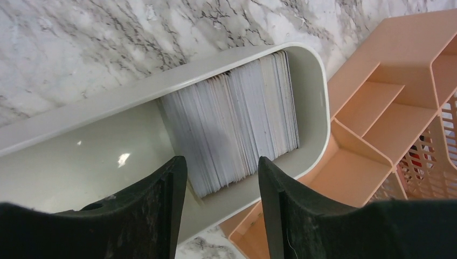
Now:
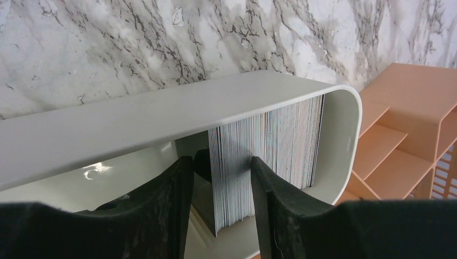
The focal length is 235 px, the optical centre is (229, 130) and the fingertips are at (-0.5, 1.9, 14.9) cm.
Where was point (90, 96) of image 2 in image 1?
[91, 91]
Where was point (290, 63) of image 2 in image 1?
[267, 36]
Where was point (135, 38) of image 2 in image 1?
[118, 37]
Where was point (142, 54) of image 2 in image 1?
[126, 50]
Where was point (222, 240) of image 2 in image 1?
[209, 206]
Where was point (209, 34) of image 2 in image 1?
[182, 22]
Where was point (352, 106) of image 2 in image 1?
[313, 61]
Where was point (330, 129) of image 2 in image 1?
[301, 87]
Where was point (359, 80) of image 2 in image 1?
[348, 42]
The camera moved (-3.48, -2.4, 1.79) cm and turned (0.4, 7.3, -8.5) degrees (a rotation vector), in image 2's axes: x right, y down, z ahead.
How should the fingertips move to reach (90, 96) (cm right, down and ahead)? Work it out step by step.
Match in image 1: (91, 91)
Lens distortion: small
Without the rotation = (91, 91) rotated by (-0.4, -7.3, 8.5) degrees = (56, 65)
Shift in x = 56 - 90 = -34 px
Pixels from centre = 56 - 229 = -173 px
Depth = (focal length * move right - pixels from centre * move ahead) / shift = (235 * (-3.48) - (-173) * 1.79) / (-34) = (-817.8 - (-309.67)) / (-34) = -508.13 / (-34) = 14.9 cm
Right of the camera = (x - centre x) * depth / focal length = (90 - 229) * 14.9 / 235 = -8.8 cm
Down from the camera = (y - centre y) * depth / focal length = (96 - 130) * 14.9 / 235 = -2.2 cm
From the fingertips = (right, down, depth) - fingertips = (-8.8, -2.2, 14.9) - (-0.5, 1.9, 14.9) = (-8.3, -4.1, 0.0) cm
Would the fingertips close on that exact spot? no
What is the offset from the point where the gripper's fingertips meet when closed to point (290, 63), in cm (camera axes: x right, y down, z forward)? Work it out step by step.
Match in image 1: (267, 36)
Lens distortion: small
Without the rotation = (267, 36) rotated by (-0.4, -7.3, 8.5) degrees = (250, 44)
Shift in x = 250 - 290 = -40 px
Pixels from centre = 250 - 229 = 21 px
Depth = (focal length * move right - pixels from centre * move ahead) / shift = (235 * (-3.48) - 21 * 1.79) / (-40) = (-817.8 - 37.59) / (-40) = -855.39 / (-40) = 21.4 cm
Right of the camera = (x - centre x) * depth / focal length = (290 - 229) * 21.4 / 235 = 5.6 cm
Down from the camera = (y - centre y) * depth / focal length = (63 - 130) * 21.4 / 235 = -6.1 cm
From the fingertips = (right, down, depth) - fingertips = (5.6, -6.1, 21.4) - (-0.5, 1.9, 14.9) = (6.1, -8.0, 6.5) cm
Would the fingertips close on that exact spot? no
